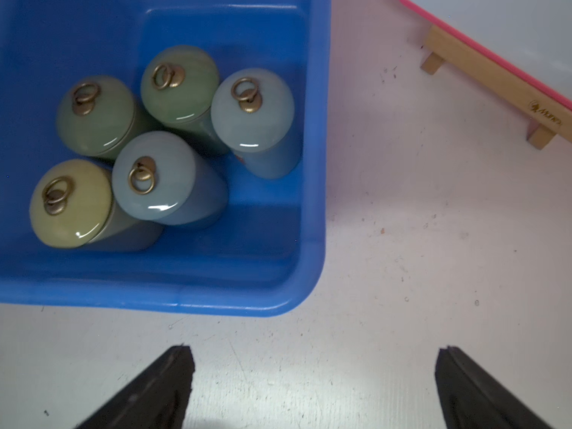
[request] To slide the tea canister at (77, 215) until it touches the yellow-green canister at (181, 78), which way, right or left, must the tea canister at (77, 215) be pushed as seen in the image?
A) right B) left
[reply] A
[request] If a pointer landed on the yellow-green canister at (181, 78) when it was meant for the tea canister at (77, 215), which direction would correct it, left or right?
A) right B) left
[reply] B
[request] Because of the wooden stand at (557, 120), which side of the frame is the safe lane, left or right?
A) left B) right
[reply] A
